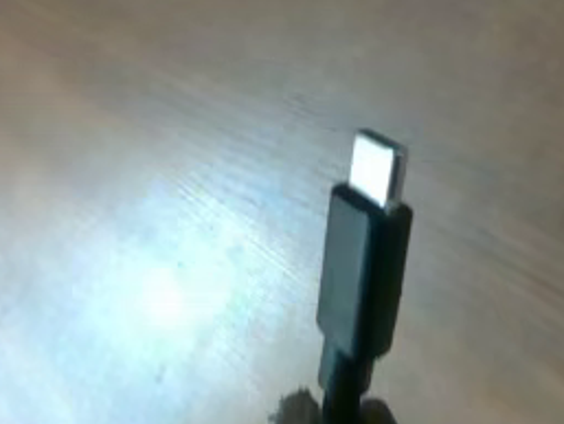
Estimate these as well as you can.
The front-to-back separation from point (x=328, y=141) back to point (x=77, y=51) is 9 centimeters.
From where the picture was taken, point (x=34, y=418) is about 39 centimeters away.
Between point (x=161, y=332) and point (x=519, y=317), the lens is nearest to point (x=519, y=317).
